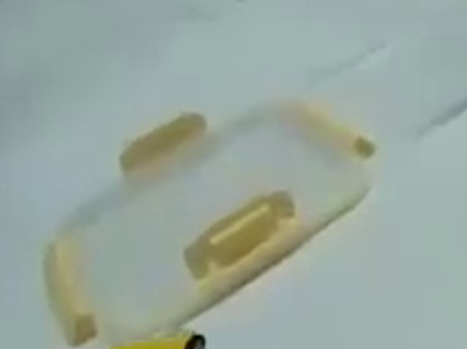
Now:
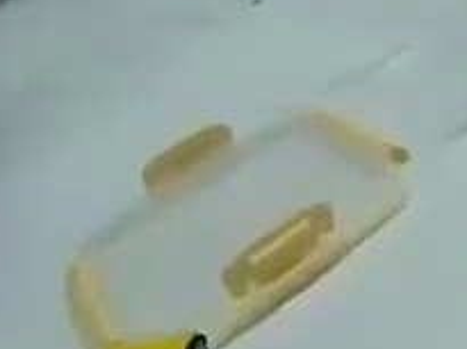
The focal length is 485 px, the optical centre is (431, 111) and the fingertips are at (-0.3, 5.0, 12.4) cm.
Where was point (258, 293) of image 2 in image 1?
[219, 273]
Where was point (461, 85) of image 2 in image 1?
[436, 81]
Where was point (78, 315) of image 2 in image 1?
[54, 293]
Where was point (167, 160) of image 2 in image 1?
[144, 146]
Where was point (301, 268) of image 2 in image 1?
[262, 251]
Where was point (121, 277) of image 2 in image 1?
[98, 258]
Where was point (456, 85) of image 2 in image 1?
[431, 81]
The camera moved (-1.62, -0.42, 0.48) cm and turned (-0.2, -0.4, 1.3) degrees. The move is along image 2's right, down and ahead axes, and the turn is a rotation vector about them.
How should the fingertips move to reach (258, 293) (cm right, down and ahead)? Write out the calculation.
Same point in image 1: (219, 273)
Lens distortion: too large to triangulate
Depth ≈ 18.8 cm
Right of the camera ≈ -7.4 cm
Down from the camera ≈ 7.8 cm
Offset = (right, down, depth) − fingertips = (-7.4, 7.8, 18.8) − (-0.3, 5.0, 12.4) = (-7.1, 2.8, 6.4) cm
Would closing now pinch that exact spot? no
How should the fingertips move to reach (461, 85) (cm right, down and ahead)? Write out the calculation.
Same point in image 1: (436, 81)
Lens distortion: small
Corrected for the turn = (436, 81) rotated by (0.2, 0.4, -1.3) degrees = (439, 79)
Parallax in x = 439 − 461 = -22 px
Pixels from centre = 439 − 431 = 8 px
Depth = (focal length × move right − pixels from centre × move ahead) / parallax = (485 × (-1.62) − 8 × 0.48) / (-22) = (-785.7 − 3.84) / (-22) = -789.54 / (-22) = 35.9 cm
Right of the camera = (x − centre x) × depth / focal length = (461 − 431) × 35.9 / 485 = 2.2 cm
Down from the camera = (y − centre y) × depth / focal length = (85 − 111) × 35.9 / 485 = -1.9 cm
Offset = (right, down, depth) − fingertips = (2.2, -1.9, 35.9) − (-0.3, 5.0, 12.4) = (2.5, -6.9, 23.5) cm
Would closing now pinch that exact spot? no
